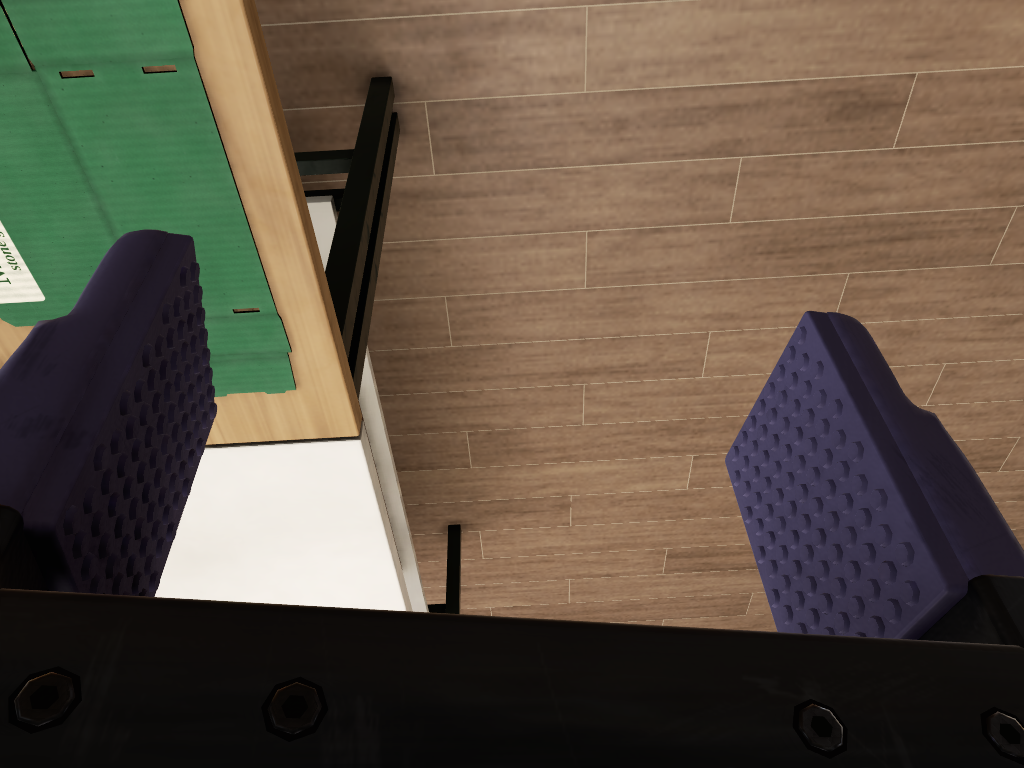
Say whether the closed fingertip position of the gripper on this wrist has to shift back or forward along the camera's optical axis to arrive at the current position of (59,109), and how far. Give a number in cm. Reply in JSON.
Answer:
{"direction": "forward", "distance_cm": 40.7}

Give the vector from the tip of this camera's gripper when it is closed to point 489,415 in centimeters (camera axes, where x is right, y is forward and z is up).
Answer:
(-5.4, 179.0, -8.2)

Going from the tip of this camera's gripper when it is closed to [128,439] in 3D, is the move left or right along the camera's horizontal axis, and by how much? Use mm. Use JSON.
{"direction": "left", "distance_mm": 44}

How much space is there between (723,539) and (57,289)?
2.046 m

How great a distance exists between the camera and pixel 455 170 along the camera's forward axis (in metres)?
1.457

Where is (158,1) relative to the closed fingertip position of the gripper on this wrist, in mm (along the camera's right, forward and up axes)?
(-223, 361, 241)

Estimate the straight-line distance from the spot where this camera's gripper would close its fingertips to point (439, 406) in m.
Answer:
1.771

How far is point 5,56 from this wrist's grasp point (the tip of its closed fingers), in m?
0.550

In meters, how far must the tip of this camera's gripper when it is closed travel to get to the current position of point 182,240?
0.052

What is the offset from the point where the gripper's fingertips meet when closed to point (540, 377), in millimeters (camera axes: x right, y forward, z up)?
(70, 1706, 12)

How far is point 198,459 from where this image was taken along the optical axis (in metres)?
0.127

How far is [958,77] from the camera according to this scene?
4.484 feet

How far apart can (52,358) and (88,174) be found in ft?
1.873

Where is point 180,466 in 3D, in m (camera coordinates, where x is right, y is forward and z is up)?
(-0.050, 0.117, -0.012)

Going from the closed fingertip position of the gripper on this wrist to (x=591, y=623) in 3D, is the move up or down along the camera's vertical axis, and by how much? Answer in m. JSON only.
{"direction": "down", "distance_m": 0.025}

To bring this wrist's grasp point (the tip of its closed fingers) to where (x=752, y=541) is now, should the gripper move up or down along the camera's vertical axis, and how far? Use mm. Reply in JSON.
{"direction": "down", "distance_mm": 31}

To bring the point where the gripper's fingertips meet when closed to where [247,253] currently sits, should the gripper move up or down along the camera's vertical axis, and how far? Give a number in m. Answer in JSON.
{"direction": "up", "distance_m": 0.102}

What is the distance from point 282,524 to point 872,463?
851 millimetres

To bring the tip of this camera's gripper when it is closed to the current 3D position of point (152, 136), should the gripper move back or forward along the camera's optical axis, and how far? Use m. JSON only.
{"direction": "forward", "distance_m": 0.422}

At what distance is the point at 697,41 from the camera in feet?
4.290
